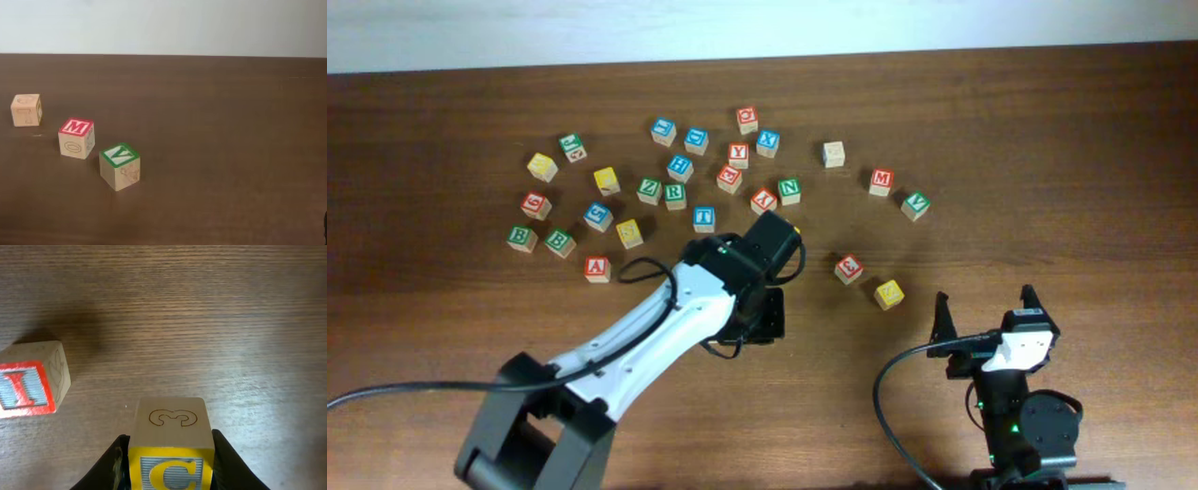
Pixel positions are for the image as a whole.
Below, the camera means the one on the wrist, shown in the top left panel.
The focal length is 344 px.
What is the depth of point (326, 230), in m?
0.095
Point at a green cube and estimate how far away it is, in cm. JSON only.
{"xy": [119, 166], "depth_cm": 32.2}
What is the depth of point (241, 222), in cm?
30.2
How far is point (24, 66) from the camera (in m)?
0.584
